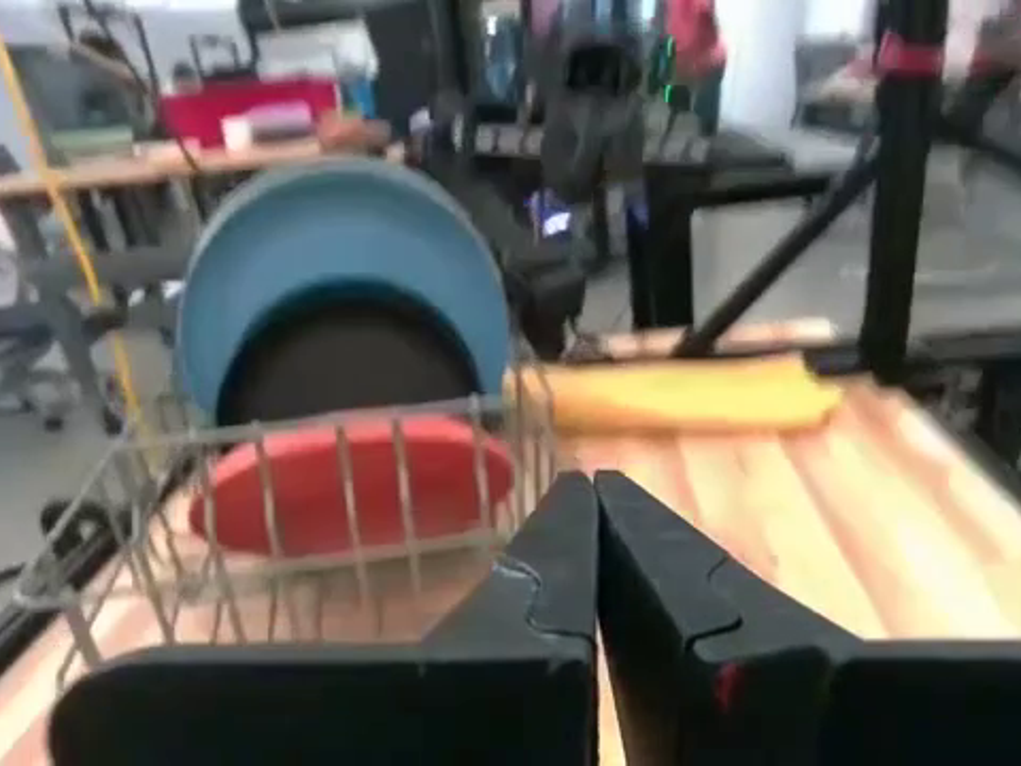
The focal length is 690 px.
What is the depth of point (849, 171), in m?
0.648
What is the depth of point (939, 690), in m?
0.035
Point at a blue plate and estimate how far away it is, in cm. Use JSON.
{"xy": [337, 224], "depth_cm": 49.6}
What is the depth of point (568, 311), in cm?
73.7
